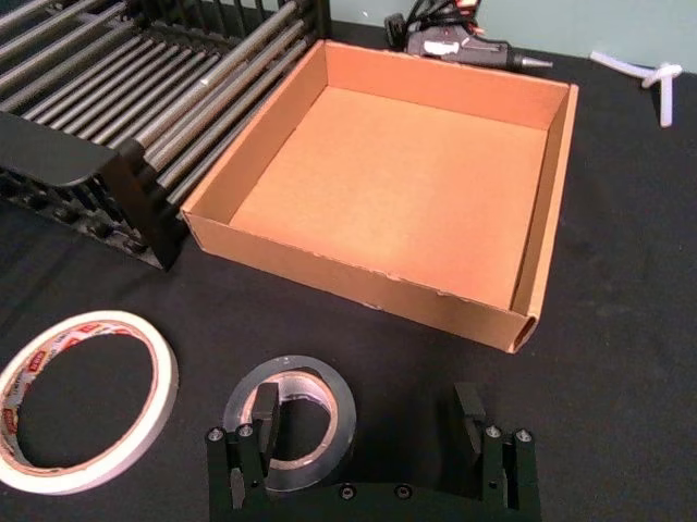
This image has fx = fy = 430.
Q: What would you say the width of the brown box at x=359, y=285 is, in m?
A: 0.202 metres wide.
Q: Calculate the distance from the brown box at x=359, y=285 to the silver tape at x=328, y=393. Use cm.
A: Roughly 6.0 centimetres in a straight line.
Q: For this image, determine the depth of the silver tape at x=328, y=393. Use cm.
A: Roughly 20.6 centimetres from the viewpoint.
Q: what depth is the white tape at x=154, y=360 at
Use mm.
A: 223 millimetres.
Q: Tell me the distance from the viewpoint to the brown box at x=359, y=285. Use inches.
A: Roughly 9.2 inches from the viewpoint.
